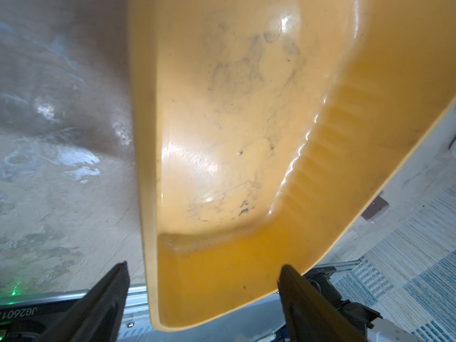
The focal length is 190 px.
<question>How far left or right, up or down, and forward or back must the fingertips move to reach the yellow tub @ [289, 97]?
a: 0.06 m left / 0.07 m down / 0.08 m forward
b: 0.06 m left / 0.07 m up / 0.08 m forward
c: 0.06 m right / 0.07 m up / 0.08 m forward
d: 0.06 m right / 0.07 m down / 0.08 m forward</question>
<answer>c</answer>
